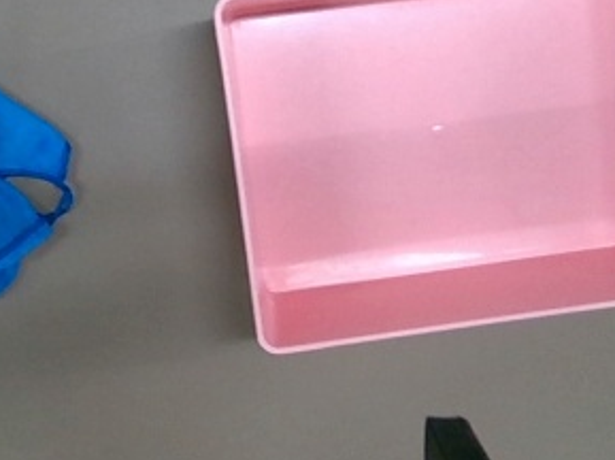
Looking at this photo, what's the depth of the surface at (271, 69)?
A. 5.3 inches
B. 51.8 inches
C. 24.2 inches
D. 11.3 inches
C
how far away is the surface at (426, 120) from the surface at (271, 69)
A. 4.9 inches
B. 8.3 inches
A
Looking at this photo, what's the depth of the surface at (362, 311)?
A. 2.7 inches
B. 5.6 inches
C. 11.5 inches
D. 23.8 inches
D
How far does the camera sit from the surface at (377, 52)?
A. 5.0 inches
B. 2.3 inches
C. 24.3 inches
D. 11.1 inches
C
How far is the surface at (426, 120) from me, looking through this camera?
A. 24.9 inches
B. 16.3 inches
A
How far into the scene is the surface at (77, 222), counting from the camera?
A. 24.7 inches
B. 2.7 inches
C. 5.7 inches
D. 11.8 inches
A
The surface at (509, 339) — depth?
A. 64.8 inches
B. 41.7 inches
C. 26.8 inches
C
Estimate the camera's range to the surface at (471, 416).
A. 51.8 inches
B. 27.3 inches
B
